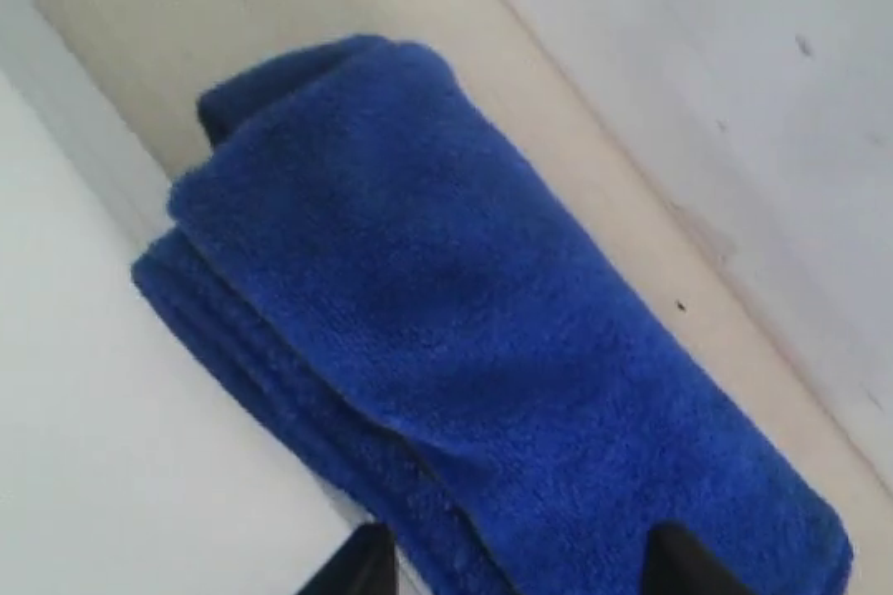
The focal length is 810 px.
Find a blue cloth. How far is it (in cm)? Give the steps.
Position in the image: (370, 269)
Edge pixels: (362, 501), (616, 272)
Apparent span = sqrt((616 - 362)^2 + (501 - 272)^2) = 342 px
Actual span: about 7.0 cm
Distance from the camera = focal length * actual span / apparent span = 810 * 7.0 / 342 = 16.6 cm
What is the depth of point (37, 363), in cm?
17.2
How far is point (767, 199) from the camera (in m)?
0.19
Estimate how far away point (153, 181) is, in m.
0.19
